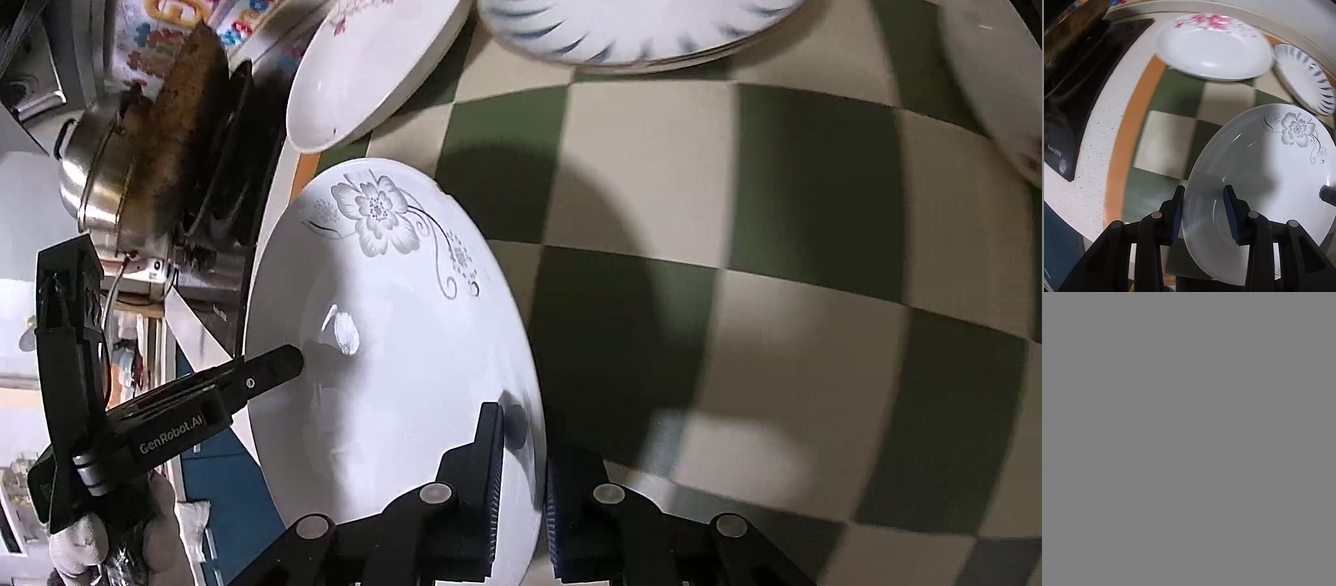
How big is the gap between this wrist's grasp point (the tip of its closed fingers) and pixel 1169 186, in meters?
0.058

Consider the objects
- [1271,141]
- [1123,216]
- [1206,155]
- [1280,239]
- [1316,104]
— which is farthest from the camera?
[1316,104]

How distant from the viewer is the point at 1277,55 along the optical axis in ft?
0.676

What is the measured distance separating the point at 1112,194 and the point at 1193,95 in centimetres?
18.6

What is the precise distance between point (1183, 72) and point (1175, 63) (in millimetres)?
21

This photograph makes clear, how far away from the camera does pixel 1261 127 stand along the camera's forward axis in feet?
0.393

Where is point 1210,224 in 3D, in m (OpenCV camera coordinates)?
(0.019, 0.077, 0.118)

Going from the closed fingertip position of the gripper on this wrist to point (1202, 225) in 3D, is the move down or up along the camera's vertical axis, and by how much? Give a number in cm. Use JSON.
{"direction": "down", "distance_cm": 3.3}

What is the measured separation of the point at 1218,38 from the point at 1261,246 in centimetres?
32.4

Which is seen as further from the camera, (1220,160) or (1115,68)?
(1115,68)

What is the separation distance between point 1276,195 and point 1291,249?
0.100m

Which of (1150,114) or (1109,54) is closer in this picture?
(1150,114)

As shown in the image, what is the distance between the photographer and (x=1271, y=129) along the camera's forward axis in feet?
0.400

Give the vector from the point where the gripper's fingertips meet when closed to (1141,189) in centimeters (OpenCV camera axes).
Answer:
(-7.8, 1.6, 3.9)

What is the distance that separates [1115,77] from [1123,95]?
0.052m

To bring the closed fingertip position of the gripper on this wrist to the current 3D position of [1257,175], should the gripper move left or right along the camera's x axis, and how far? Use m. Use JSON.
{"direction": "right", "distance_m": 0.059}

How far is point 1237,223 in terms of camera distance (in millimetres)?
67

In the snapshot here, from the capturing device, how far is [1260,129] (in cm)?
12.1

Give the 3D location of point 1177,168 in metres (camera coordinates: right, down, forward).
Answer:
(-0.015, 0.029, 0.173)

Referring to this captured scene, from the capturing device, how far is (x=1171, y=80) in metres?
0.198

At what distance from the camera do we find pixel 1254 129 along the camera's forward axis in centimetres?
12.0

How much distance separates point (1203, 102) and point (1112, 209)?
0.670 ft

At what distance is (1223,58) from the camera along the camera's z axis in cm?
20.6

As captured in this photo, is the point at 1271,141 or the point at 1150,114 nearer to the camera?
the point at 1271,141

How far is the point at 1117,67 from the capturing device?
207 mm

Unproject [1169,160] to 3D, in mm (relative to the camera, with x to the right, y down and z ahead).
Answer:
(-26, 19, 175)

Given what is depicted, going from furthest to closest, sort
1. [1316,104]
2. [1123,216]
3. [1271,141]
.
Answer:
[1316,104]
[1123,216]
[1271,141]
